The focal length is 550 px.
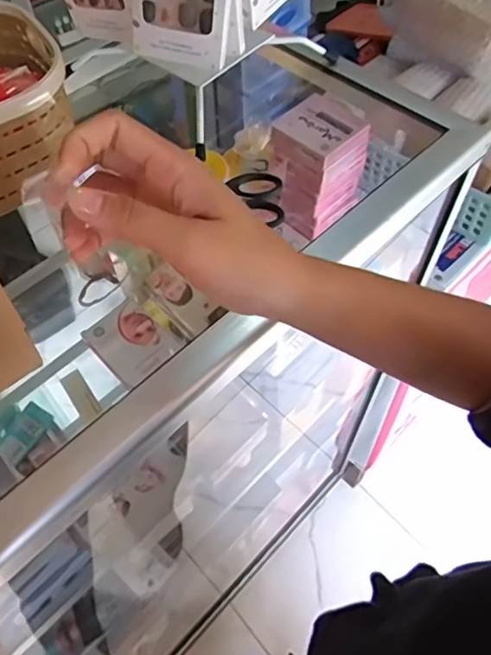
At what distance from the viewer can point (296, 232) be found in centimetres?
64.5

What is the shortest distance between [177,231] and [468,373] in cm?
21.8

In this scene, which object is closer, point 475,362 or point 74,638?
point 475,362

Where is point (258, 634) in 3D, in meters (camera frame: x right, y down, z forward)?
(0.022, 0.619, 1.220)

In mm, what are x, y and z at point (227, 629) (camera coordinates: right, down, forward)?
(-40, 603, 1205)

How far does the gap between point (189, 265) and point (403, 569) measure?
1.235m

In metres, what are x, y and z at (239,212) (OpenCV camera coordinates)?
(-0.003, -0.053, 0.243)

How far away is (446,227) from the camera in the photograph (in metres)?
0.556

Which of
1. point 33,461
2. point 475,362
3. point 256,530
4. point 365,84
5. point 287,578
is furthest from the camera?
point 287,578

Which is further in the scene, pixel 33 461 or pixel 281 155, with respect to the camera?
pixel 33 461

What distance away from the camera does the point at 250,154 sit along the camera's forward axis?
46.0 cm

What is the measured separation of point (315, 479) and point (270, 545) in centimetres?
15.4

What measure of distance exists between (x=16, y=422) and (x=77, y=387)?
93 mm

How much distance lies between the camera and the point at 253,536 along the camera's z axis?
3.610 feet

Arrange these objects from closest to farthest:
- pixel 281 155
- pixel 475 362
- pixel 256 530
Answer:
pixel 475 362
pixel 281 155
pixel 256 530

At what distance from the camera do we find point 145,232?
0.227 m

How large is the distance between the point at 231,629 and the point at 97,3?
1.186m

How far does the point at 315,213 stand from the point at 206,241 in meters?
0.396

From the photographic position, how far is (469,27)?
613 millimetres

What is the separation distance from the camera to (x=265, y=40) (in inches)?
19.82

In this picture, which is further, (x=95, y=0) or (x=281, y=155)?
(x=281, y=155)

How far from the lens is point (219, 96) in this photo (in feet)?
2.403

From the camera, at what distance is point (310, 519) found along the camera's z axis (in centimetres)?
131.9
